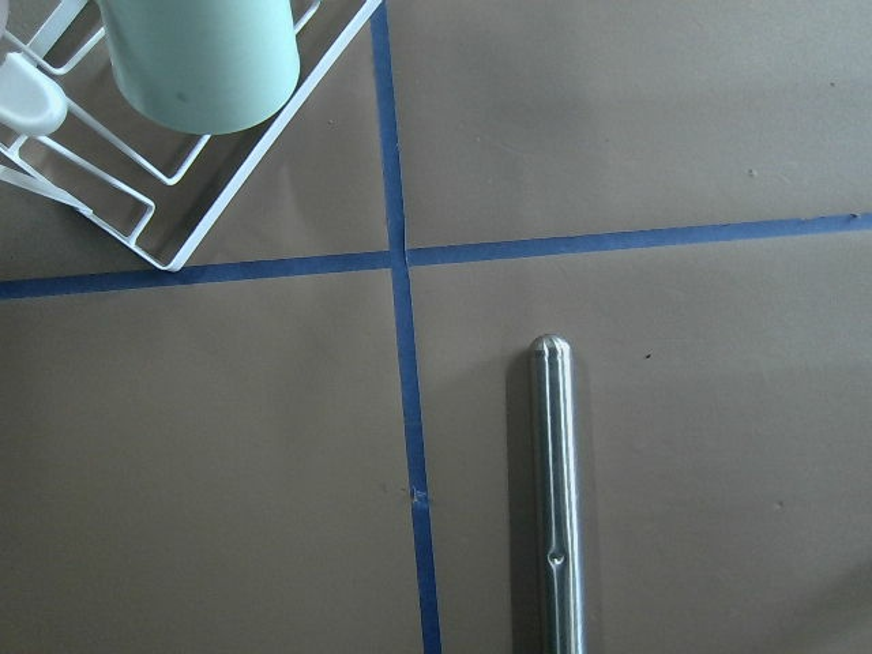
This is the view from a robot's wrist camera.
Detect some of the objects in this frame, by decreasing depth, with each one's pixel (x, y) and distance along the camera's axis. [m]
- white wire dish rack: [158, 192]; 0.345 m
- silver metal rod: [557, 465]; 0.343 m
- mint green cup: [185, 66]; 0.231 m

